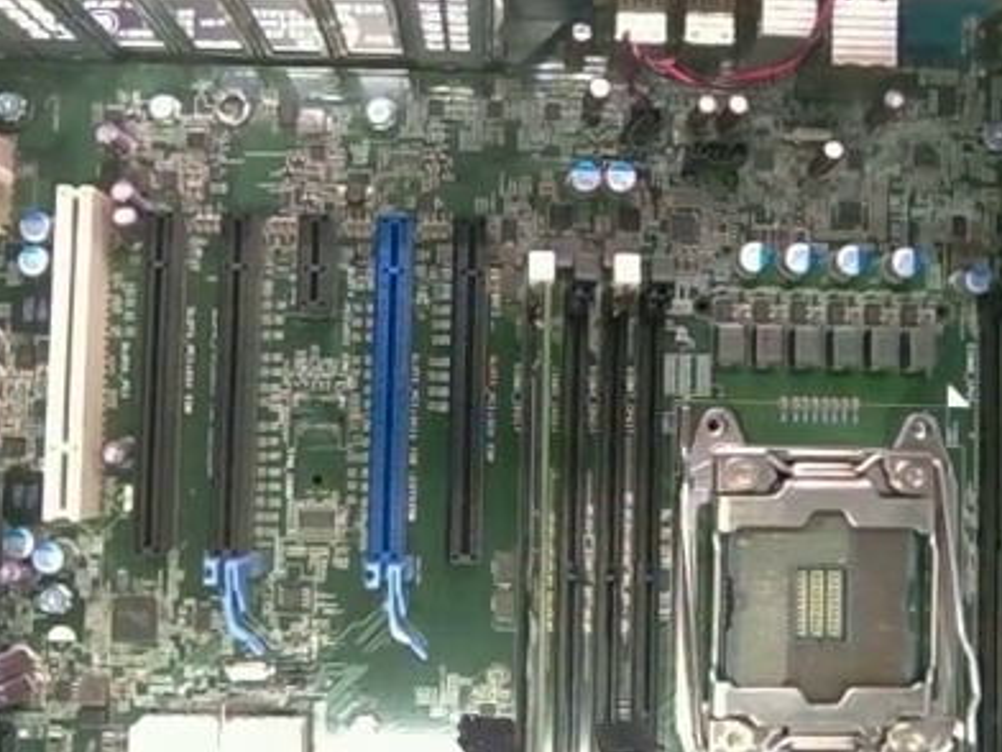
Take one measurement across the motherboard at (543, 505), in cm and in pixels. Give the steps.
Actual size ≈ 26.4 cm
Opposite edges: (5, 534), (983, 483)
Size in pixels = √((983 − 5)² + (534 − 483)²) = 979 px
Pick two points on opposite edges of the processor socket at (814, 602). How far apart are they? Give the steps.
Actual size ≈ 7.8 cm
Opposite edges: (675, 601), (959, 605)
Size in pixels = √((959 − 675)² + (605 − 601)²) = 284 px
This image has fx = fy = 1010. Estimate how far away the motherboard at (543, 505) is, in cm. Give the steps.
Depth = focal length × actual size ÷ size in pixels = 1010 × 26.4 ÷ 979 = 27.2 cm
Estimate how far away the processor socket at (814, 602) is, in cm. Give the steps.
Depth = focal length × actual size ÷ size in pixels = 1010 × 7.8 ÷ 284 = 27.7 cm
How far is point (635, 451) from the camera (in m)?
0.27
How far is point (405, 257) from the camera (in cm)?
26.9
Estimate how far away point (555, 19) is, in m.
0.27
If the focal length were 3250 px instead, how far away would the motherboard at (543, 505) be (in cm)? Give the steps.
Depth = focal length × actual size ÷ size in pixels = 3250 × 26.4 ÷ 979 = 87.6 cm
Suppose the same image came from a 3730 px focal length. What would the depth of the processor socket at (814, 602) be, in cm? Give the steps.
Depth = focal length × actual size ÷ size in pixels = 3730 × 7.8 ÷ 284 = 102.4 cm
